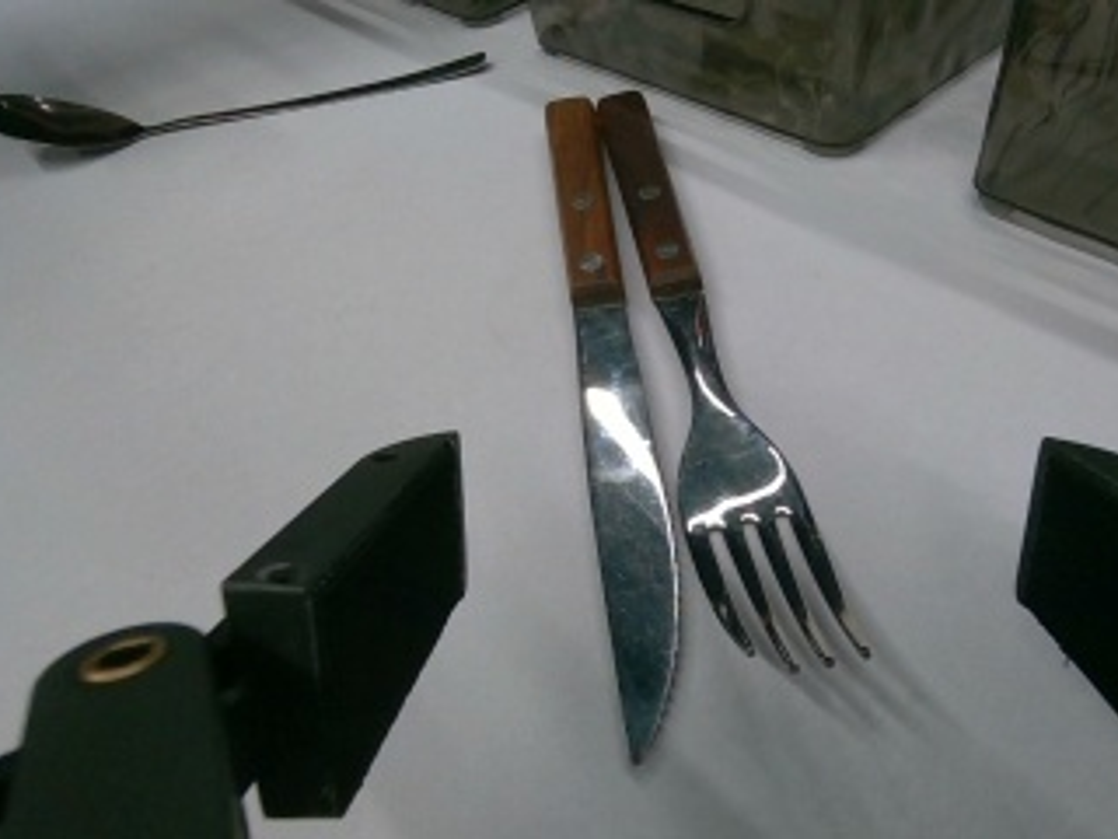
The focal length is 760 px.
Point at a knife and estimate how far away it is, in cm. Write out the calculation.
Pixel: (634, 540)
Edge pixels: (586, 432), (648, 422)
Size in pixels = √((648 - 586)² + (432 - 422)²) = 63 px
Real size ≈ 1.3 cm
Depth = focal length · real size / size in pixels = 760 · 1.3 / 63 = 15.7 cm
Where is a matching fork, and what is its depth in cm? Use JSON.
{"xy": [742, 498], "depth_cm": 14.7}
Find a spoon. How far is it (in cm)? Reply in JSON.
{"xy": [26, 117], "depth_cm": 27.2}
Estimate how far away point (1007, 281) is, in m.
0.180
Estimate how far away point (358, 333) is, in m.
0.196
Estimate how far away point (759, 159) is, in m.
0.228
